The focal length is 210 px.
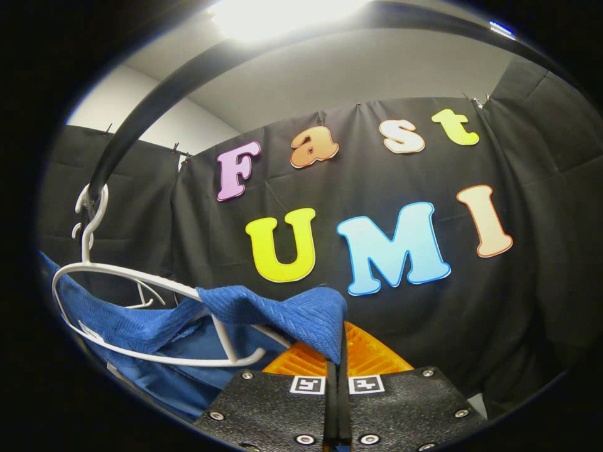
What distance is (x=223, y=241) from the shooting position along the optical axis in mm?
890

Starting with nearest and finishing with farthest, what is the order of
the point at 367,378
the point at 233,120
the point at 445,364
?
1. the point at 367,378
2. the point at 445,364
3. the point at 233,120

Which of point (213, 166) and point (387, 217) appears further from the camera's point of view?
point (213, 166)

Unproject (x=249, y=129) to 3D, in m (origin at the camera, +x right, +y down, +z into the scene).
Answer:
(-0.867, -1.653, 2.698)

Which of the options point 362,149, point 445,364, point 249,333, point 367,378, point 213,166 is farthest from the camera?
point 213,166

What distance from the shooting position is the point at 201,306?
5.50 inches

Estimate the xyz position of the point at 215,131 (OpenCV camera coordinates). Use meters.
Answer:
(-1.157, -1.340, 2.135)

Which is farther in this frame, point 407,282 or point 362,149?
point 362,149

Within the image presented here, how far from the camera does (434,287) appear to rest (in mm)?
507

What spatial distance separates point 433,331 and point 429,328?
2.5 cm

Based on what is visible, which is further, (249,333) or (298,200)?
(298,200)

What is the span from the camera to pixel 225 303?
0.110 metres

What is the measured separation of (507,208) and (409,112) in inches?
27.00

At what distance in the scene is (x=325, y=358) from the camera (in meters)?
0.087

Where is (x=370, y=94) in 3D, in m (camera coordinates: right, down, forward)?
(0.833, -2.060, 2.073)

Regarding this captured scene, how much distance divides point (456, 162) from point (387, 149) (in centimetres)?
30.2

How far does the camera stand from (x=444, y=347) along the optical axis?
16.60 inches

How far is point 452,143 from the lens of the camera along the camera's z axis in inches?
24.50

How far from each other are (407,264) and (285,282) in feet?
1.465

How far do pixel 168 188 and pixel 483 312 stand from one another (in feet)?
5.558

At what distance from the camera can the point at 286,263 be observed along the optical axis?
765 millimetres

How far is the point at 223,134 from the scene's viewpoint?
231.1cm

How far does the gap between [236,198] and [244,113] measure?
2140 millimetres
